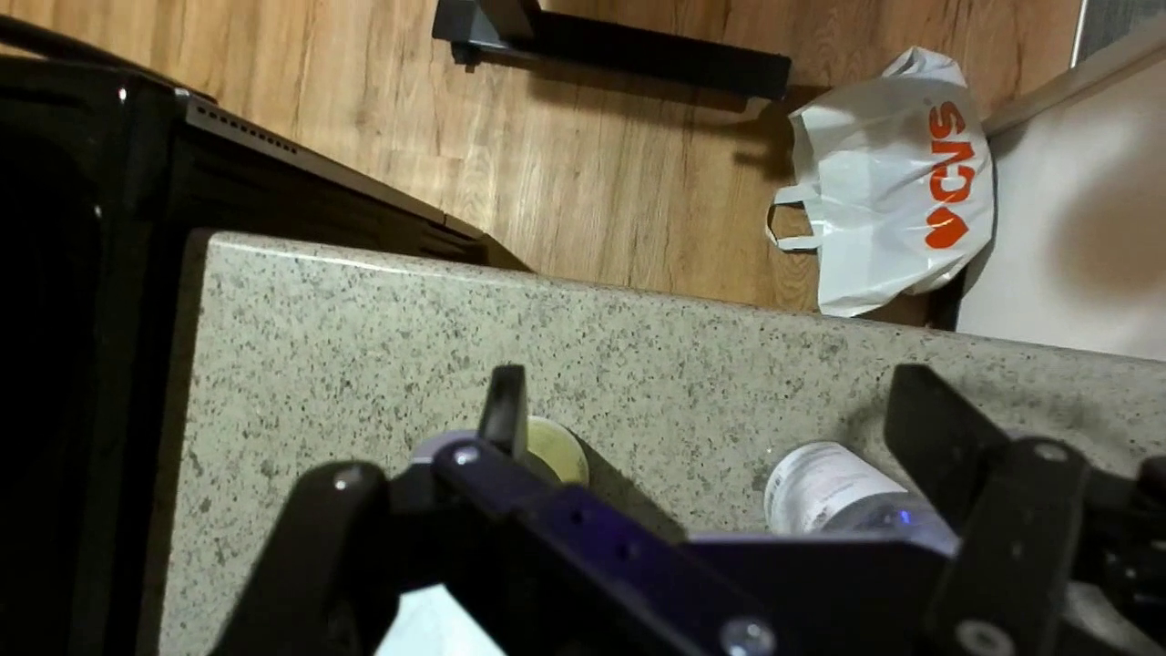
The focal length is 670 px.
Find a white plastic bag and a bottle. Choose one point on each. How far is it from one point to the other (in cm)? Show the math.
White plastic bag: pixel (893, 160), depth ≈ 105.2 cm
Bottle: pixel (832, 495), depth ≈ 33.1 cm
Difference across the image ≈ 50.1 cm
Depth difference = 105.2 − 33.1 = 72.1 cm
Distance = √(difference across the image² + depth difference²) = √(50.1² + 72.1²) = 87.8 cm
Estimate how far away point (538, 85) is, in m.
1.326
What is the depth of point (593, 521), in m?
0.091
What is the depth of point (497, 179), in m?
1.338
